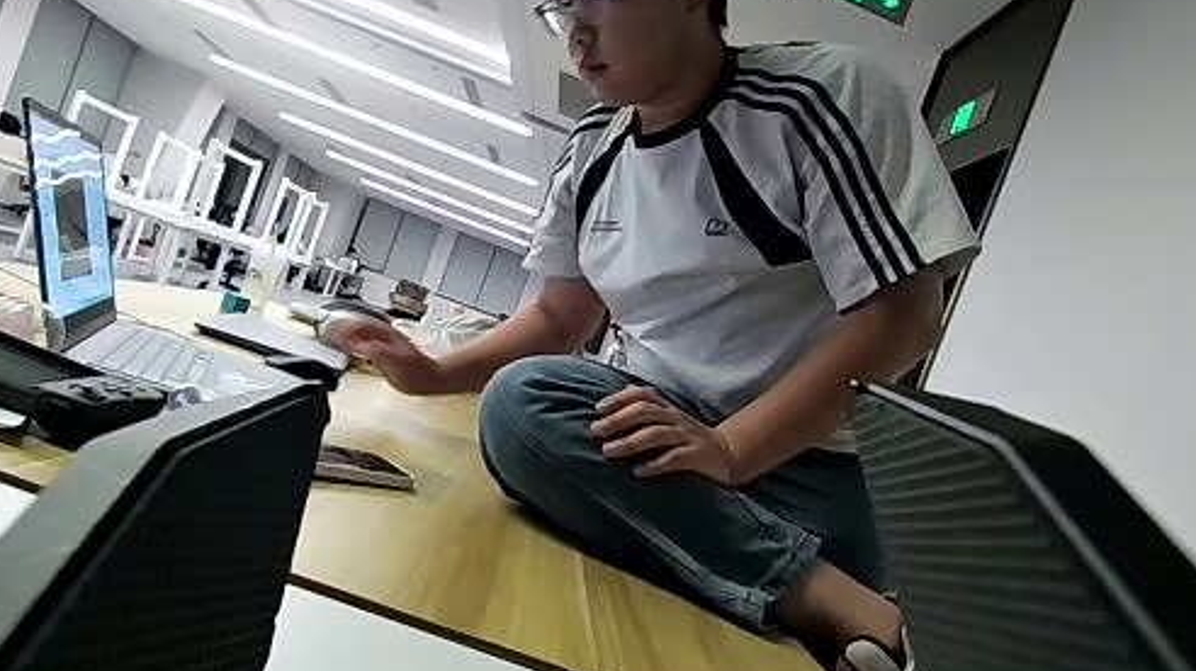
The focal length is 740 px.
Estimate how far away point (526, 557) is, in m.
0.63
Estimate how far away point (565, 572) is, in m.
0.63
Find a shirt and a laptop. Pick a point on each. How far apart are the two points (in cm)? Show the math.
Shirt: at (730, 229), depth ≈ 86.2 cm
Laptop: at (81, 239), depth ≈ 80.2 cm
Difference in the image plane ≈ 71.4 cm
Depth difference = 86.2 - 80.2 = 6.0 cm
Distance = √(difference in the image plane² + depth difference²) = √(71.4² + 6.0²) = 71.7 cm
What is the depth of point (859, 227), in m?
0.78
